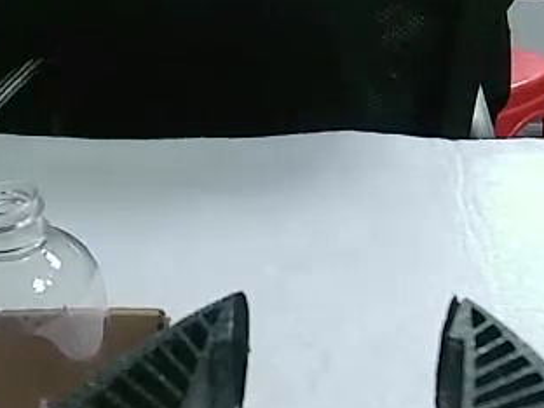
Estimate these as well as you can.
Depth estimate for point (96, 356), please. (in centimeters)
25.2
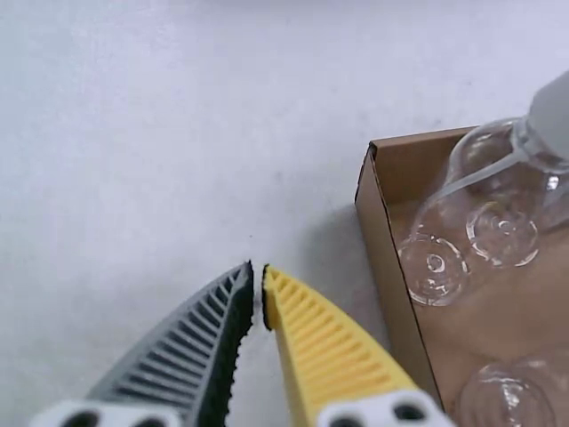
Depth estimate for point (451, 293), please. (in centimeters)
18.9
